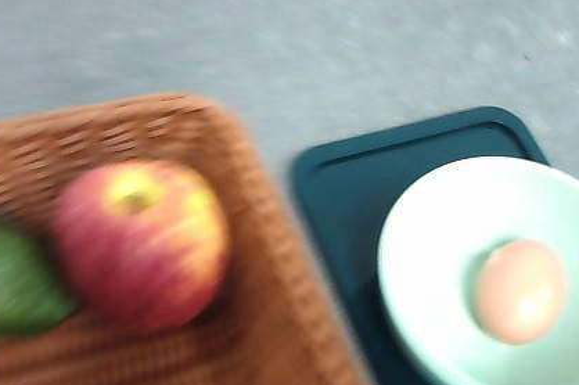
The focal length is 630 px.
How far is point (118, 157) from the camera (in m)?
0.316
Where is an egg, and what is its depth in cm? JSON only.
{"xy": [522, 281], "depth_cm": 35.3}
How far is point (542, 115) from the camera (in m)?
0.434
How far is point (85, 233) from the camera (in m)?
0.255
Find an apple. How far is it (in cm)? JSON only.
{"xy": [140, 226], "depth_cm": 25.5}
